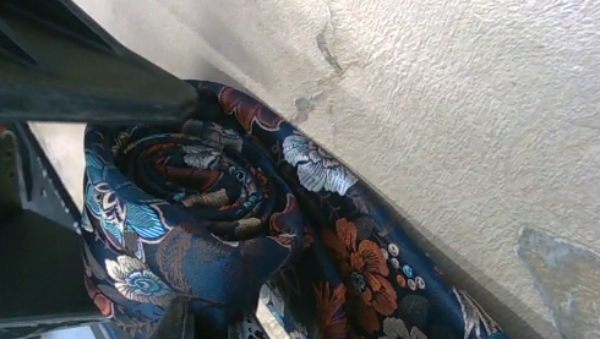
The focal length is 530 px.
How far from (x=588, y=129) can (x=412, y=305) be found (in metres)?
0.05

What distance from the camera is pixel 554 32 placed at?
94 mm

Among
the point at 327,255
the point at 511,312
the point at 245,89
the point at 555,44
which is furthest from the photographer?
the point at 245,89

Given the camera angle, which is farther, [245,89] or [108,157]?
[245,89]

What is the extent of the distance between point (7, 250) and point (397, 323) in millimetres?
144

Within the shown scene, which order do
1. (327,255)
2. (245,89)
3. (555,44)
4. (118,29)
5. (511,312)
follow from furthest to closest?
(118,29) > (245,89) > (327,255) > (511,312) > (555,44)

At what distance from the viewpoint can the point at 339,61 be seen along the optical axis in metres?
0.13

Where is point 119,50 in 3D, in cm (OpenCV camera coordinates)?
(-5.0, -3.3, 14.2)

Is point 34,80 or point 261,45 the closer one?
point 34,80

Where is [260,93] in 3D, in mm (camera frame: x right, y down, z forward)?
(-13, -23, 163)

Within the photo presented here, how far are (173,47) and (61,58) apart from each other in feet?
0.22

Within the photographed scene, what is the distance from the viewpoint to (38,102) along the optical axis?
0.398ft

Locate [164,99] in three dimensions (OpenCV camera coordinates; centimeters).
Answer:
(-3.4, -1.8, 13.2)

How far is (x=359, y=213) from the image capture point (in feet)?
0.44

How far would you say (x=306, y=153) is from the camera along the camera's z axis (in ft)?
0.48

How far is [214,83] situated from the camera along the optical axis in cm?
16.9

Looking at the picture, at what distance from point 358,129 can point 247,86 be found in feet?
0.15

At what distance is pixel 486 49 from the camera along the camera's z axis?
104mm

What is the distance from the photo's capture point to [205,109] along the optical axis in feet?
0.54

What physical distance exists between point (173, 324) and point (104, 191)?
0.135 ft

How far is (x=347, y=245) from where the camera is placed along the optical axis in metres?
0.14

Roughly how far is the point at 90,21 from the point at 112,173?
0.150ft

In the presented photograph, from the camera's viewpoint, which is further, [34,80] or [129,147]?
[129,147]
